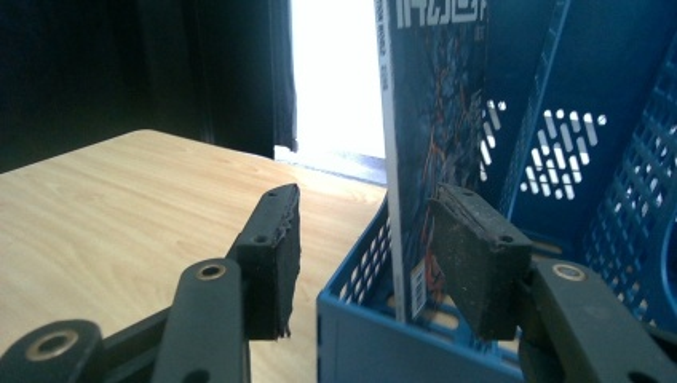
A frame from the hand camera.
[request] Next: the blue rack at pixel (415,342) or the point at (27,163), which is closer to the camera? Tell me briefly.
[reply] The blue rack at pixel (415,342) is the nearer one.
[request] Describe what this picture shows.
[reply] A dark two-fingered gripper is positioned around a magazine standing in a blue plastic holder with slotted sides, on a light wood-grain table.
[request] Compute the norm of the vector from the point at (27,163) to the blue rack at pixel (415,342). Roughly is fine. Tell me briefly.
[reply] 1366 millimeters or so.
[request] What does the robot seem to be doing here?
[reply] Handling a magazine in a holder
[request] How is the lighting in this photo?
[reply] Bright light from behind washes out the background opening, while the dark areas at the upper left show little detail.
